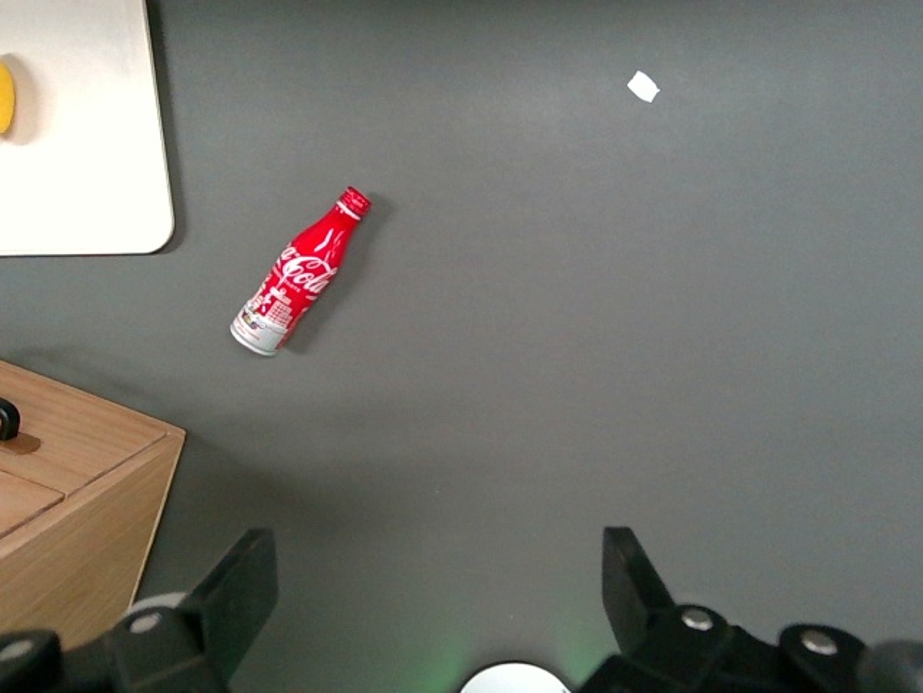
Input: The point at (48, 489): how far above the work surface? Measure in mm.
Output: 159 millimeters
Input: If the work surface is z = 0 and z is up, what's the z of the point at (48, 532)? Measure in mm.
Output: 195 millimeters
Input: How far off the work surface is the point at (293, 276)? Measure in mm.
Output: 55 millimeters
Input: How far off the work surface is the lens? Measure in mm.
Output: 580 millimeters
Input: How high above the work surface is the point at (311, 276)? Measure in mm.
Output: 51 millimeters
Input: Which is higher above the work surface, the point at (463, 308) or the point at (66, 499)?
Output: the point at (66, 499)
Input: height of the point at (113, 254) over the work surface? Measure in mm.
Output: 0 millimeters
